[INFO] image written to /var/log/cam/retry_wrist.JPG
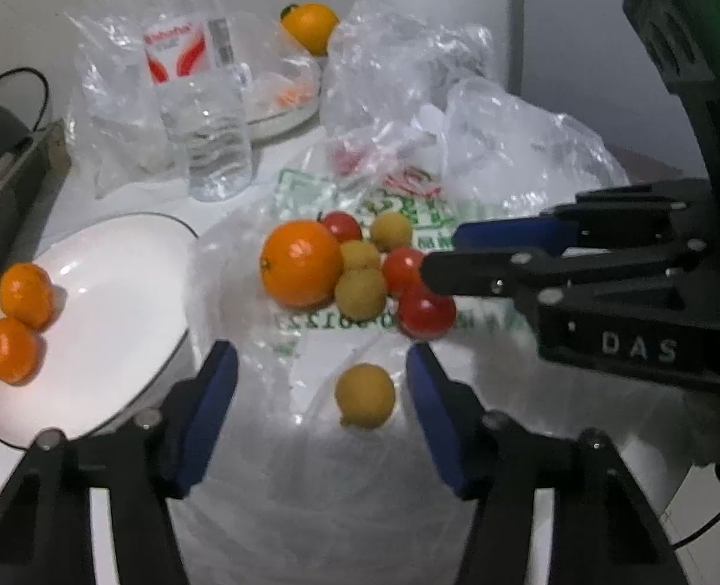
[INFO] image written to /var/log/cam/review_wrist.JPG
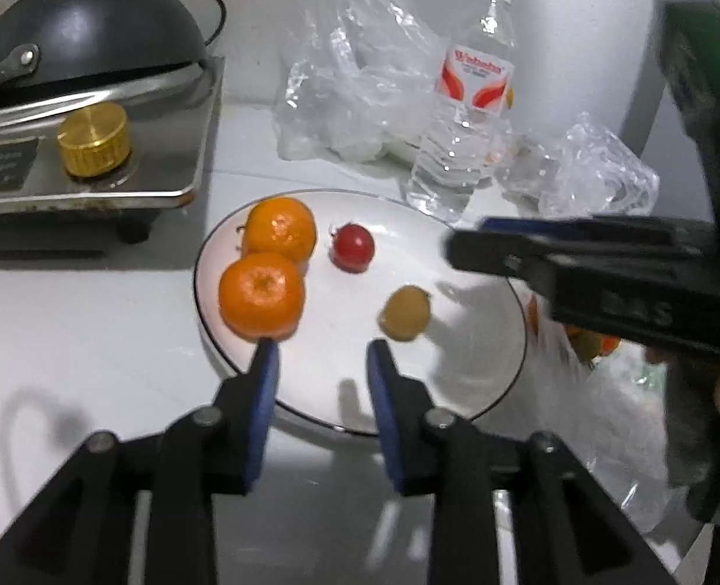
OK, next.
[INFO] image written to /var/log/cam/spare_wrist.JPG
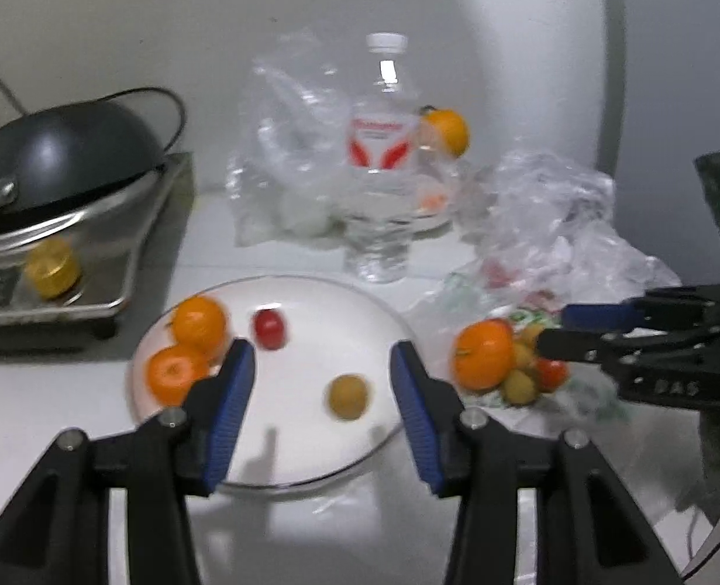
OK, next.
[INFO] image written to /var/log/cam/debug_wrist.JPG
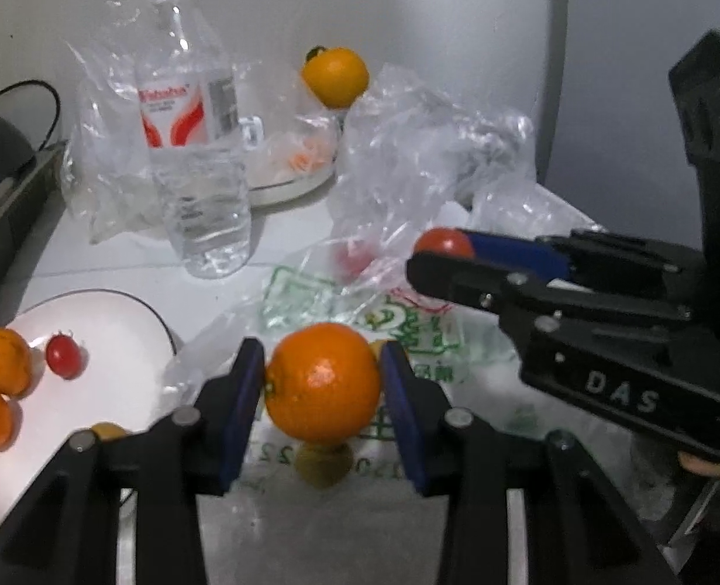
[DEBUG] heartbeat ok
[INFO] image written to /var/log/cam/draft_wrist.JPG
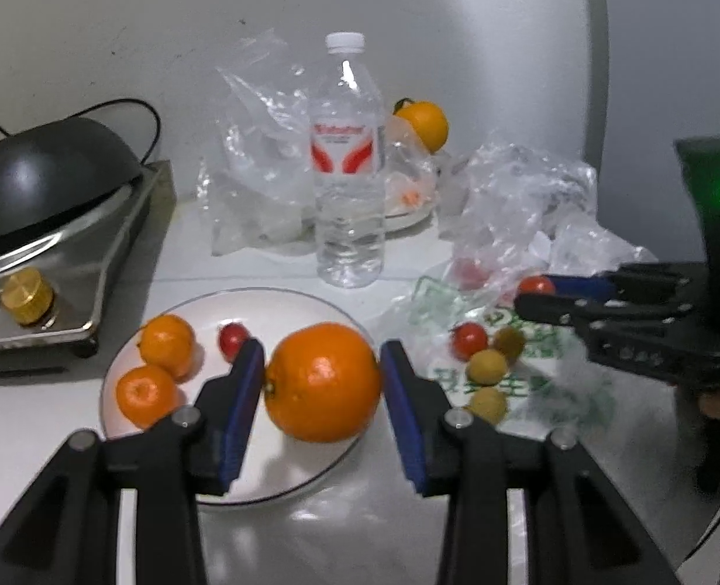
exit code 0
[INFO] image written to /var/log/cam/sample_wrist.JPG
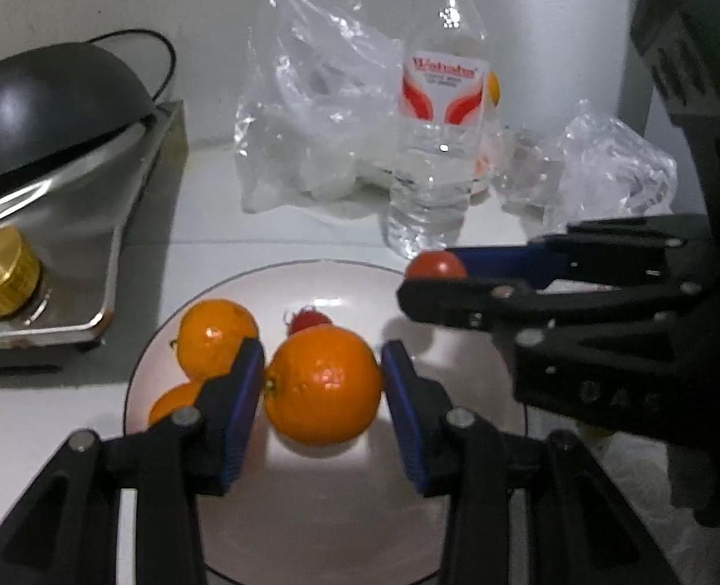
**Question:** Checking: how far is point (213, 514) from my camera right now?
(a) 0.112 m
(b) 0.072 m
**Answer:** a

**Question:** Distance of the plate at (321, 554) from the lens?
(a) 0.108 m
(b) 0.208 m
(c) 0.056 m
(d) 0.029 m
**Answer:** a

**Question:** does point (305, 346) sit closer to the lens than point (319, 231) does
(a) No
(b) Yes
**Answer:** b

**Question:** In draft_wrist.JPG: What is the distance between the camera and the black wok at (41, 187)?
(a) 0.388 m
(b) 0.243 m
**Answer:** b

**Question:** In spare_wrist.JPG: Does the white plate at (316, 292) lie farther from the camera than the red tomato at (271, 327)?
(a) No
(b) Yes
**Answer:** b

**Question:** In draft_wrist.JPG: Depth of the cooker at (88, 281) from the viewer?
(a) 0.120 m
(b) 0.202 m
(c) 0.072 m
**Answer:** b

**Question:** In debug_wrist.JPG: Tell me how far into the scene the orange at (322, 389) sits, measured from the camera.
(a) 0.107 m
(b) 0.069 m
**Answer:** a

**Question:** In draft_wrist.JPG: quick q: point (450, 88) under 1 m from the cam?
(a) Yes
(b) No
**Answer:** a

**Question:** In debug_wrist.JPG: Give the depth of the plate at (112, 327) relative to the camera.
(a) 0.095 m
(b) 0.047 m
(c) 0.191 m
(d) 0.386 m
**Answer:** c

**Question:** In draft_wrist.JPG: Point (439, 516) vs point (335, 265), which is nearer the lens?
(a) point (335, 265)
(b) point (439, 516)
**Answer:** b

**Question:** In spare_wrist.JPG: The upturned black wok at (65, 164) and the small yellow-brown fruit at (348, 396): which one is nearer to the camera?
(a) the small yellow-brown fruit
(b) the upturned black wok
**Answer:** a

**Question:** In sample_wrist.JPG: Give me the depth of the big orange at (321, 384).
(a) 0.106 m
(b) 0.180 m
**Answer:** a

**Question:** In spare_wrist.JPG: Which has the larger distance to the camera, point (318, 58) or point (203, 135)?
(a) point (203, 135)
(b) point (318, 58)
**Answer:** a

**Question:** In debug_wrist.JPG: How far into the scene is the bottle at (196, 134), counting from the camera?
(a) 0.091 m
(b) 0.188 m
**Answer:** b

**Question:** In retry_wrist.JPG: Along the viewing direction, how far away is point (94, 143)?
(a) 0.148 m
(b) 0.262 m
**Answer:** b

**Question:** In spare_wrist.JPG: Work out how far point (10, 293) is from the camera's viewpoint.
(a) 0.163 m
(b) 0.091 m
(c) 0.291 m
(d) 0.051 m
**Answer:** a

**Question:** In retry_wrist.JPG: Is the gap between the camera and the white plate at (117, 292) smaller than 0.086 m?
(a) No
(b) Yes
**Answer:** a

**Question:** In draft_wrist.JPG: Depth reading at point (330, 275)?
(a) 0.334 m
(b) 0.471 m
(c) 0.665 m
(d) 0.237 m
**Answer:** a

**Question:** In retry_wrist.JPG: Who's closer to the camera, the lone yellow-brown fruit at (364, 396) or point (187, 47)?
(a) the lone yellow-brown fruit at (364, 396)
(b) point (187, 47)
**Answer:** a

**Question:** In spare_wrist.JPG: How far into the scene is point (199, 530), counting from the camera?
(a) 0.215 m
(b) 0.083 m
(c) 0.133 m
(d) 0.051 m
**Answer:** c

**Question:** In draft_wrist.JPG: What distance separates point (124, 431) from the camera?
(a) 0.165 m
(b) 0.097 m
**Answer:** a

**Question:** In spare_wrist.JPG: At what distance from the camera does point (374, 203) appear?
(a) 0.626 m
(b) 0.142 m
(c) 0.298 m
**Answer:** c

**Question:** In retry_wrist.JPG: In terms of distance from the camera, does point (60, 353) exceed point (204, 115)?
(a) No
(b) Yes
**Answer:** a

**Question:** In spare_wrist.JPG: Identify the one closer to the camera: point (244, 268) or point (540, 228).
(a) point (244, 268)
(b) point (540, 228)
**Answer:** b

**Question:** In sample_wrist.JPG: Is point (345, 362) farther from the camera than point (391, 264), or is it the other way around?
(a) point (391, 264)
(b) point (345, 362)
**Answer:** a

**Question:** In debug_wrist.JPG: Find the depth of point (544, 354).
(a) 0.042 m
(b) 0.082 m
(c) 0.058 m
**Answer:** b

